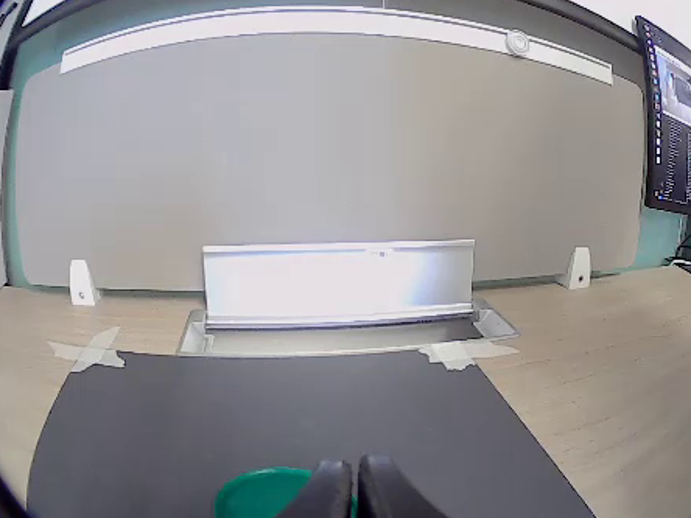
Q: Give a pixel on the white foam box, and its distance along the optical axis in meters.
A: not found
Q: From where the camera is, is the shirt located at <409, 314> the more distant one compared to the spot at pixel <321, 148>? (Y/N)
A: not in the image
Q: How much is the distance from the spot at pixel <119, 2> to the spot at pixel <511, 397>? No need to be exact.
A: about 0.64 meters
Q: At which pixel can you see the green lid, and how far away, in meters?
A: <257, 503>, 0.21 meters
